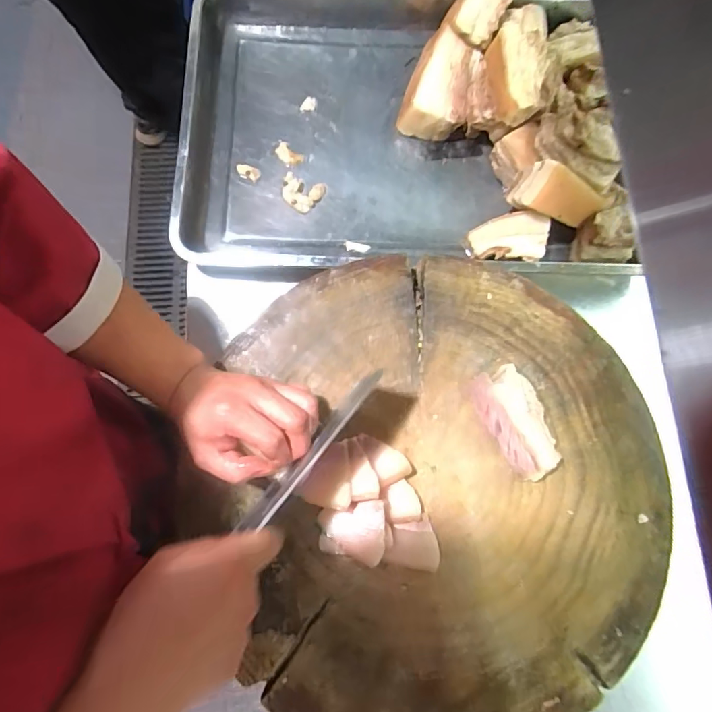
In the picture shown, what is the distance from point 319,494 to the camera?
1.487ft

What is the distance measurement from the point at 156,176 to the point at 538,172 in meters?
1.390

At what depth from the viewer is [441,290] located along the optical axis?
0.523 m

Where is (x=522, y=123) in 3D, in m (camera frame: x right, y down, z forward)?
(0.200, -0.280, 0.607)

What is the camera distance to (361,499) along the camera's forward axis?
0.454 m

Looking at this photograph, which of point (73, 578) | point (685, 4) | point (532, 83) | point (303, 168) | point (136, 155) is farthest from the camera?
point (136, 155)

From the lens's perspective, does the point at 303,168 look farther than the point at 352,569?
Yes

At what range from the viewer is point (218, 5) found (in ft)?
2.211

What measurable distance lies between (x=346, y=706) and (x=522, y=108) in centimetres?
63.6

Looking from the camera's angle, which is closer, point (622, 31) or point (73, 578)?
point (73, 578)

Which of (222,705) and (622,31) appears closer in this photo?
(222,705)

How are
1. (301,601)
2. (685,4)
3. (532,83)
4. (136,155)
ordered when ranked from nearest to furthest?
(301,601)
(532,83)
(685,4)
(136,155)

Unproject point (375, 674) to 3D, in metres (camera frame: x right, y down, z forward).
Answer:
(0.017, 0.279, 0.442)

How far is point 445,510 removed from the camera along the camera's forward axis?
19.34 inches

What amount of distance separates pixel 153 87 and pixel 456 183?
782mm

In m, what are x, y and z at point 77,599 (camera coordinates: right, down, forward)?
(-0.159, 0.139, 0.288)

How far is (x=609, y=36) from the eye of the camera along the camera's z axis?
1382 millimetres

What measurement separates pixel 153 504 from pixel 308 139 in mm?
481

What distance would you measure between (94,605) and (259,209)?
0.480 m

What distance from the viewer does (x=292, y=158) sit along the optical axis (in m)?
0.658

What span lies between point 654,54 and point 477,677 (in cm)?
167.8

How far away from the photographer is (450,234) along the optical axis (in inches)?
25.13

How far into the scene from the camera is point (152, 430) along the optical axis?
62.6 centimetres
